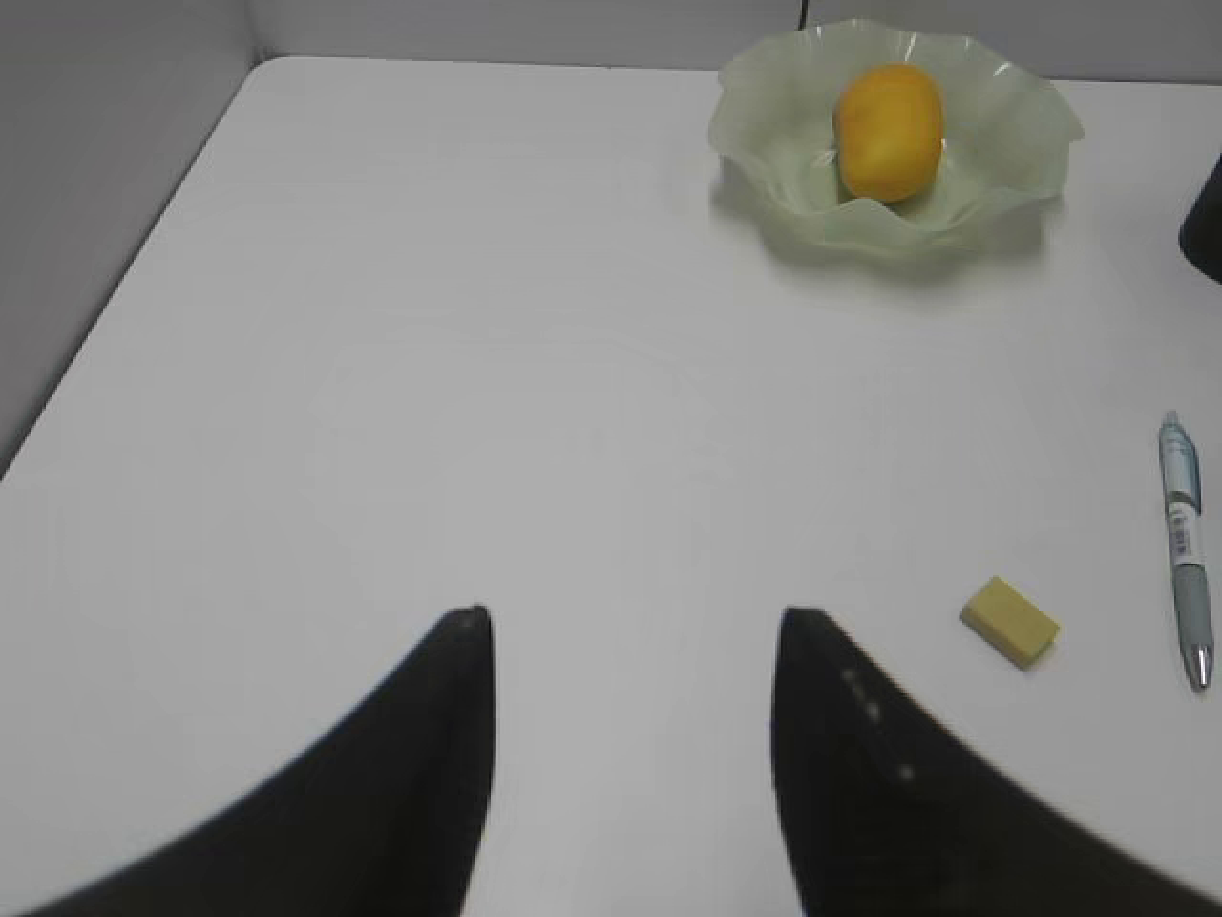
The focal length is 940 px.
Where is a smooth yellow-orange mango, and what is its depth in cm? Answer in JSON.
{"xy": [888, 115], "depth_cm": 55.3}
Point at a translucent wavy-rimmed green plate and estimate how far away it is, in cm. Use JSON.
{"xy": [1012, 128], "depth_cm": 57.6}
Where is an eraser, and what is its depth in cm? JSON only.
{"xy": [999, 612], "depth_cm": 38.4}
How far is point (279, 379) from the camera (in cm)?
48.5
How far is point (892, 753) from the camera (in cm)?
8.3
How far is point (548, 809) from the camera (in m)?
0.343
